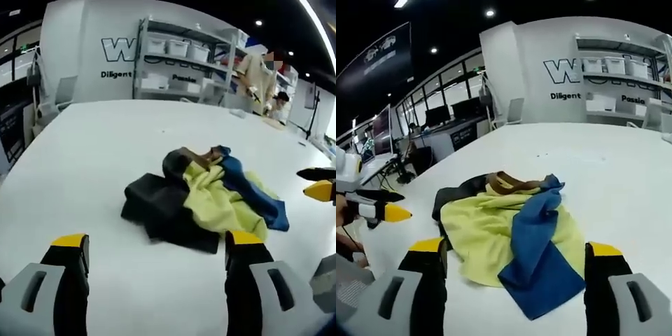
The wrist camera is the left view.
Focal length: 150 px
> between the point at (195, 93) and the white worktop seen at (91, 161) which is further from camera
the point at (195, 93)
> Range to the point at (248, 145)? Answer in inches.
around 21.1 in
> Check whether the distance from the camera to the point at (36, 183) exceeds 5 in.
yes
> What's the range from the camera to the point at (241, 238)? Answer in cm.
around 9.1 cm
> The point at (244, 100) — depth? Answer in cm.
around 132.6 cm
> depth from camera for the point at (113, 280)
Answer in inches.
around 5.2 in
